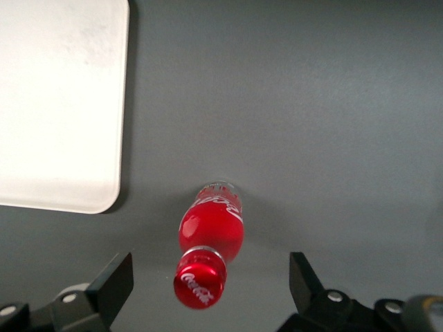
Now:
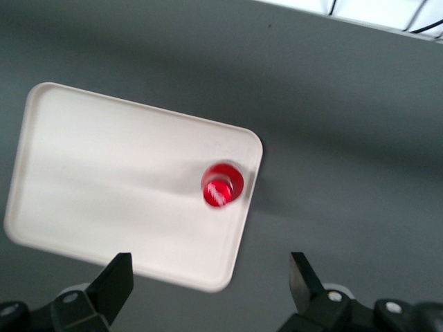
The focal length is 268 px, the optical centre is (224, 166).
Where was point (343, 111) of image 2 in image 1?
out of view
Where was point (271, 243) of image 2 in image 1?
[168, 136]
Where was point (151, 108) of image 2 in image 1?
out of view
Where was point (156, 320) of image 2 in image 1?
[37, 265]
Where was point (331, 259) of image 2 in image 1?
[254, 147]
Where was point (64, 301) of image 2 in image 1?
on the gripper
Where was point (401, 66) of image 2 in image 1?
out of view
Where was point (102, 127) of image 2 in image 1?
out of view
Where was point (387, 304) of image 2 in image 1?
on the gripper
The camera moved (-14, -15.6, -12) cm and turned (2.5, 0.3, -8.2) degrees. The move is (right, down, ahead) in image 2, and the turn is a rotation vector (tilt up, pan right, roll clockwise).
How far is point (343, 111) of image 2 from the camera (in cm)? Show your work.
Match in image 1: out of view, so can't triangulate
Depth ≈ 41.9 cm
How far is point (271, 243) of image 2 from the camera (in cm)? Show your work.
Match in image 1: (168, 136)
Lens distortion: small
Without the rotation = (168, 136) rotated by (-2.5, -0.3, 8.2) degrees = (171, 140)
Parallax in y = 140 − 243 = -103 px
Pixels from centre = 140 − 166 = -26 px
Depth = (focal length × move down − pixels from centre × move ahead) ÷ parallax = (268 × (-15.6) − (-26) × (-12)) ÷ (-103) = (-4180.8 − 312) ÷ (-103) = -4492.8 ÷ (-103) = 43.6 cm
